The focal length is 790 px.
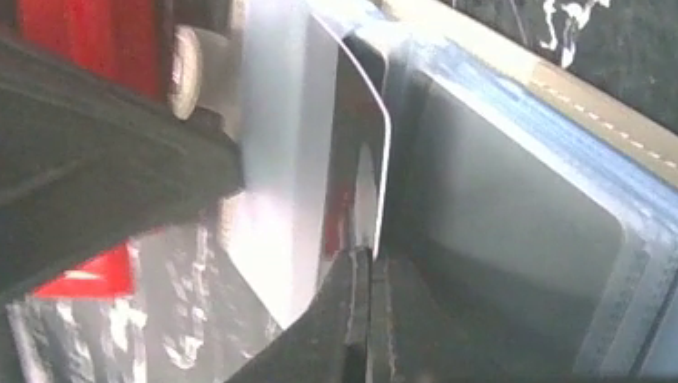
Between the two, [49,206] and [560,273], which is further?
[49,206]

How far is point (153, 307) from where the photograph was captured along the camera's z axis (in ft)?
1.08

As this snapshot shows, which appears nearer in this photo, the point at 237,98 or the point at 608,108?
the point at 608,108

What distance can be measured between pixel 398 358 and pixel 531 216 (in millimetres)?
48

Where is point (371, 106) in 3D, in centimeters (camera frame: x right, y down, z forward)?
(0.7, -1.7, 15.7)

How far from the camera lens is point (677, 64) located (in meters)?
0.11

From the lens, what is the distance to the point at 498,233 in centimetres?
13.4

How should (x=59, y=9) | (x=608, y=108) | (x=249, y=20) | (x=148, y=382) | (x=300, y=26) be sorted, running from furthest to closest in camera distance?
(x=148, y=382)
(x=59, y=9)
(x=249, y=20)
(x=300, y=26)
(x=608, y=108)

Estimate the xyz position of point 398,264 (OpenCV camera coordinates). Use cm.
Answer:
(1.0, 1.2, 13.0)

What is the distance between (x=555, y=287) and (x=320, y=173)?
68mm

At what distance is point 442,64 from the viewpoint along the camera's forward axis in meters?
0.14

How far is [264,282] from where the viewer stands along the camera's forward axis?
21.8 centimetres

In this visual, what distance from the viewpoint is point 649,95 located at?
0.11 m

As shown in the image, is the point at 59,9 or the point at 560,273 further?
the point at 59,9

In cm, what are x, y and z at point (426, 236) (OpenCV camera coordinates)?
(1.7, 0.9, 15.1)

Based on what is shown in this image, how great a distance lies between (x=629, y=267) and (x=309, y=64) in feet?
0.29

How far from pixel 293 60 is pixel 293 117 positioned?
0.043ft

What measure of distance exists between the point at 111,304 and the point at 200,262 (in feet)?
0.42

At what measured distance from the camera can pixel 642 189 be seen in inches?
4.35

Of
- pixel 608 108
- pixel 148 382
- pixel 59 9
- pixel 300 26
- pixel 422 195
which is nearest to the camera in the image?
pixel 608 108

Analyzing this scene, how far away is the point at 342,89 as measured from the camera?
0.545 feet

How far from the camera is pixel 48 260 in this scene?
18.9 cm

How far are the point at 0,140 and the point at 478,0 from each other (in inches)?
4.21
